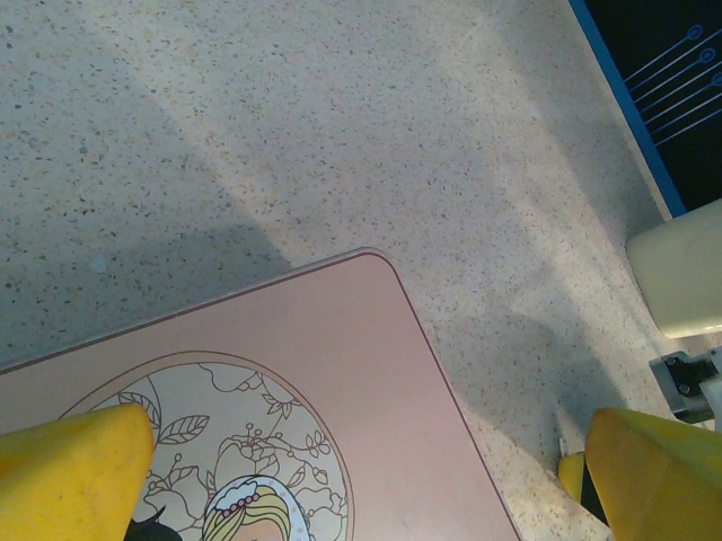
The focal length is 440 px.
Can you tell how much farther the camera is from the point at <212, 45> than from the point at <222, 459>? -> approx. 16.2 cm
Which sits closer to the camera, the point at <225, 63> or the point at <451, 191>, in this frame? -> the point at <225, 63>
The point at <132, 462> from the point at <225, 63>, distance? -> approx. 30.3 cm
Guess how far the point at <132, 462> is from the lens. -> approx. 8.7 cm
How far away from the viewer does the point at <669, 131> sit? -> approx. 61.8 cm
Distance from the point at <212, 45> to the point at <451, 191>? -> approx. 22.1 cm
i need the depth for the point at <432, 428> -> approx. 20.0 cm
